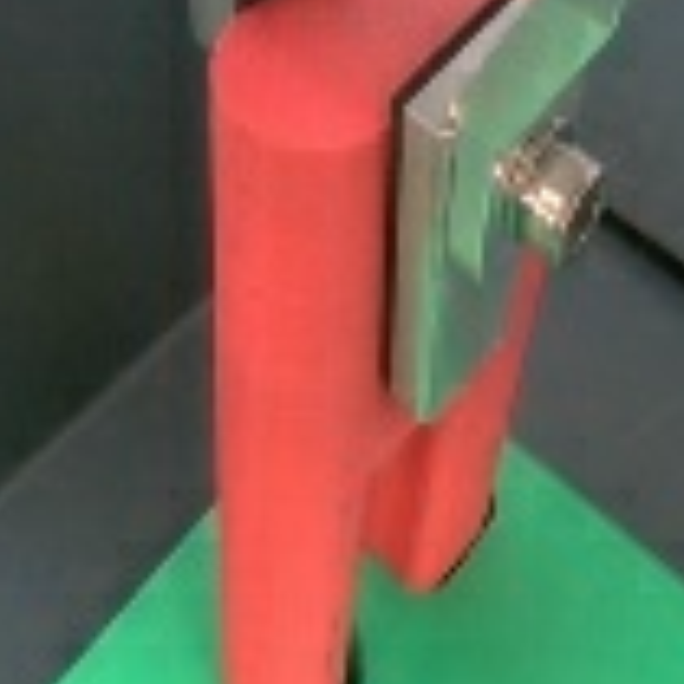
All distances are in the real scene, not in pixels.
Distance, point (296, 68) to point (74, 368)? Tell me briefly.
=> Around 7.2 inches.
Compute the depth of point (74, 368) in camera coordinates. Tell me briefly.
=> Around 11.2 inches.
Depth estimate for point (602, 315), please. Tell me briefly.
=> I'd estimate 12.5 inches.
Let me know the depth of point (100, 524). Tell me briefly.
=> The depth is 10.6 inches.
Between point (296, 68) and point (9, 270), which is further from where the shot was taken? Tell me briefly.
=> Point (9, 270).
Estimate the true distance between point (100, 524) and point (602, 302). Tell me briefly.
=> My estimate is 6.3 inches.
